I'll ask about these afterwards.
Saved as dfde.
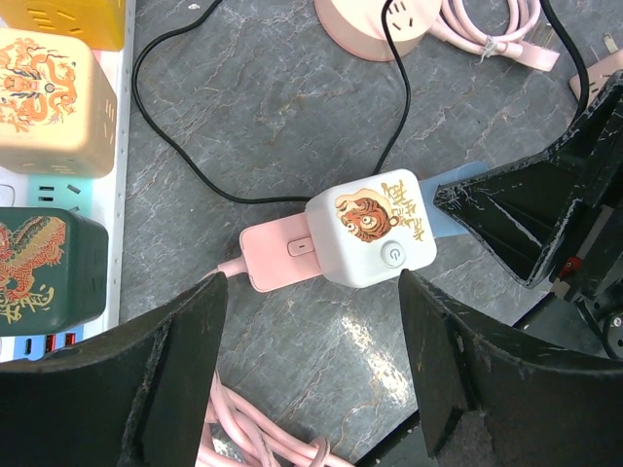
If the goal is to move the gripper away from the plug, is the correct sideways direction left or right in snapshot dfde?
left

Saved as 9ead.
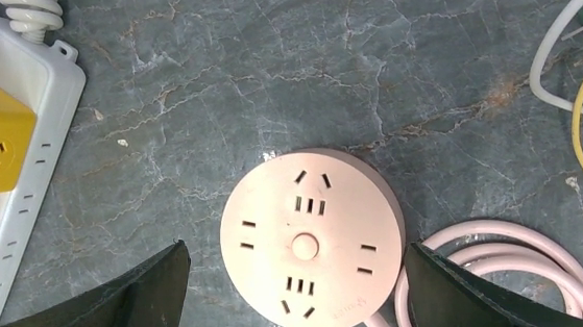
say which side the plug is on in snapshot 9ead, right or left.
left

